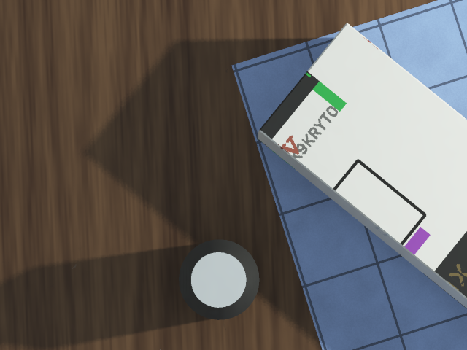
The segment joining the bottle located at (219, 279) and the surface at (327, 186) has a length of 84mm.
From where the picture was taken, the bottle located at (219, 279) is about 960mm away.
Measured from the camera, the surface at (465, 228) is 988mm away.
